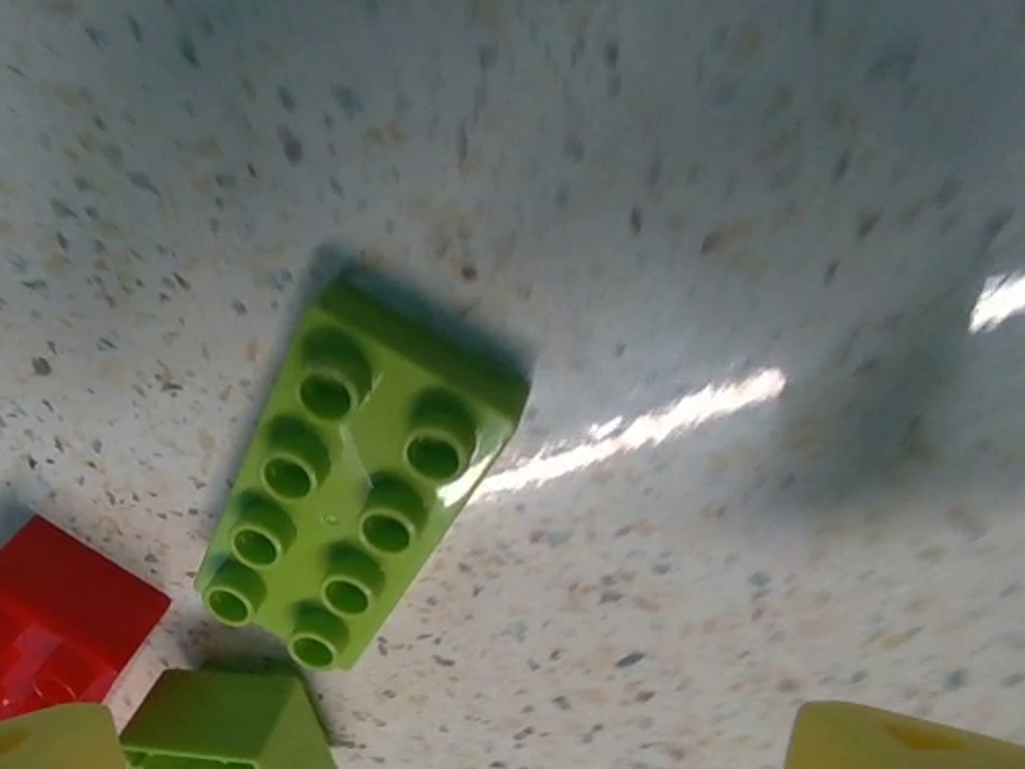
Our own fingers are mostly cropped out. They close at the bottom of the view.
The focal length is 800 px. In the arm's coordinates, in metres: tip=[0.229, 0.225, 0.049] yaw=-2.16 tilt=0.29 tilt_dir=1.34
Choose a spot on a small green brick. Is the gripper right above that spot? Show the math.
Small green brick: at (226, 761)
Where the gripper would land: (519, 534)
Offset right in the picture ≈ -0.047 m
Offset up in the picture ≈ -0.045 m
Picture right, in the arm's axes = (cos(yaw), sin(yaw)) = (cos(-2.16), sin(-2.16)) = (-0.556, -0.831)
Picture up, in the arm's axes = (-sin(yaw), cos(yaw)) = (0.831, -0.556)
Move = offset right × picture right + offset up × picture up = -0.047 × (-0.556, -0.831) + (-0.045) × (0.831, -0.556) = (-0.011, 0.064) m
Goal = tip + move = (0.229, 0.225) + (-0.011, 0.064) = (0.218, 0.289) m
Length of the move = √((-0.011)² + 0.064²) = 0.065 m
Lined up (within 0.02 m)? 0.065 ≥ 0.02, so no
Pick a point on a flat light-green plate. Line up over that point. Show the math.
Flat light-green plate: at (358, 487)
Where the gripper would land: (519, 534)
Offset right in the picture ≈ -0.021 m
Offset up in the picture ≈ 0.012 m
Picture right, in the arm's axes = (cos(yaw), sin(yaw)) = (cos(-2.16), sin(-2.16)) = (-0.556, -0.831)
Picture up, in the arm's axes = (-sin(yaw), cos(yaw)) = (0.831, -0.556)
Move = offset right × picture right + offset up × picture up = -0.021 × (-0.556, -0.831) + 0.012 × (0.831, -0.556) = (0.022, 0.011) m
Goal = tip + move = (0.229, 0.225) + (0.022, 0.011) = (0.251, 0.236) m
Length of the move = √(0.022² + 0.011²) = 0.025 m
Lined up to begin with (within 0.02 m)? 0.025 ≥ 0.02, so no
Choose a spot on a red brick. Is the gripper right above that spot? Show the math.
Red brick: at (39, 621)
Where the gripper would land: (519, 534)
Offset right in the picture ≈ -0.083 m
Offset up in the picture ≈ -0.022 m
Picture right, in the arm's axes = (cos(yaw), sin(yaw)) = (cos(-2.16), sin(-2.16)) = (-0.556, -0.831)
Picture up, in the arm's axes = (-sin(yaw), cos(yaw)) = (0.831, -0.556)
Move = offset right × picture right + offset up × picture up = -0.083 × (-0.556, -0.831) + (-0.022) × (0.831, -0.556) = (0.028, 0.081) m
Goal = tip + move = (0.229, 0.225) + (0.028, 0.081) = (0.257, 0.306) m
Length of the move = √(0.028² + 0.081²) = 0.086 m
Lined up (within 0.02 m)? 0.086 ≥ 0.02, so no
